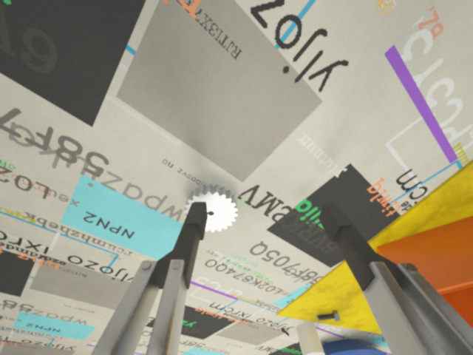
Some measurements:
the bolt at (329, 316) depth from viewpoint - 287 millimetres.
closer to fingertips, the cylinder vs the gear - The gear.
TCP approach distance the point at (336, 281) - 29 millimetres.
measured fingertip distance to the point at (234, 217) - 35 millimetres.
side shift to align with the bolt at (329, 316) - Right: 127 millimetres.
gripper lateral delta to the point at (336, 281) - Right: 115 millimetres.
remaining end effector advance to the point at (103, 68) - 22 millimetres.
